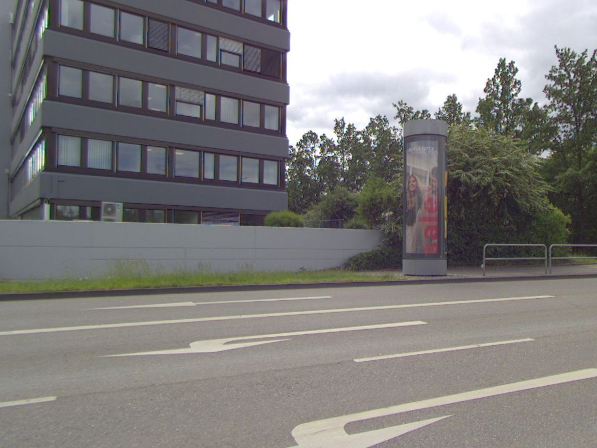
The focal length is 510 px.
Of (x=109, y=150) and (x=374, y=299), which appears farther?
(x=109, y=150)

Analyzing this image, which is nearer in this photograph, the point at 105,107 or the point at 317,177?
the point at 105,107

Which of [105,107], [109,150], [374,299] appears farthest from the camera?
[109,150]

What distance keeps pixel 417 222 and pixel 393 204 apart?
5161 mm

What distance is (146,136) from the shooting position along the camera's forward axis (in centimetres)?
2869

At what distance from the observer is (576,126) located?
35175 millimetres

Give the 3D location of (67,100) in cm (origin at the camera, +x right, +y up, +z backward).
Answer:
(-1125, 585, -2670)

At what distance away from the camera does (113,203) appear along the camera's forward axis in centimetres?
2644

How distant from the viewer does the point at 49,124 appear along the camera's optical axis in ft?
86.7

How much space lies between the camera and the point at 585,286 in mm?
12450

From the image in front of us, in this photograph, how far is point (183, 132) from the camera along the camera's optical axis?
29.6 meters

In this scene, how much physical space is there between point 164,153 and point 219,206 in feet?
13.8

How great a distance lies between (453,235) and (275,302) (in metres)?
13.2

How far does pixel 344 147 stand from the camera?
73068 mm

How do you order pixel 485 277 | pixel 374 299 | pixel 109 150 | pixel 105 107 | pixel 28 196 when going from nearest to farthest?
1. pixel 374 299
2. pixel 485 277
3. pixel 105 107
4. pixel 28 196
5. pixel 109 150

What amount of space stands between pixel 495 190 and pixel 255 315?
644 inches

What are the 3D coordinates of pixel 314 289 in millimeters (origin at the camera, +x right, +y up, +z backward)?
(391, -1418, -11586)

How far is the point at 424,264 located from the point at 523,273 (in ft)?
11.4

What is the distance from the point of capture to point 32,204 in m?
30.1

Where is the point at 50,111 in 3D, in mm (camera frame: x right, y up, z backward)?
(-11918, 5253, -26358)

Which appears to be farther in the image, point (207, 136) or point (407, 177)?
point (207, 136)

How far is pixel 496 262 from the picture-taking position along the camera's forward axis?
19521 millimetres

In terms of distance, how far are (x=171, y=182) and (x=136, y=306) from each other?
68.4 feet
